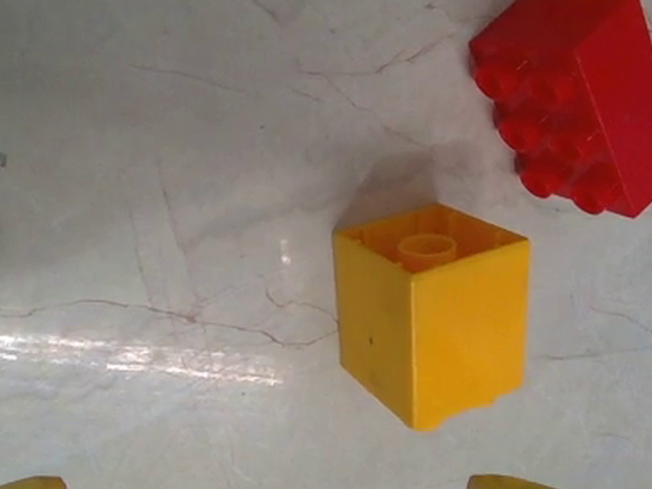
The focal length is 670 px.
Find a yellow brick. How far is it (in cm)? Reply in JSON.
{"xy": [432, 309], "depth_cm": 13.8}
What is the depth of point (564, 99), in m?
0.138
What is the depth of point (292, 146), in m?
0.148
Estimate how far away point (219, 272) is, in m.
0.151
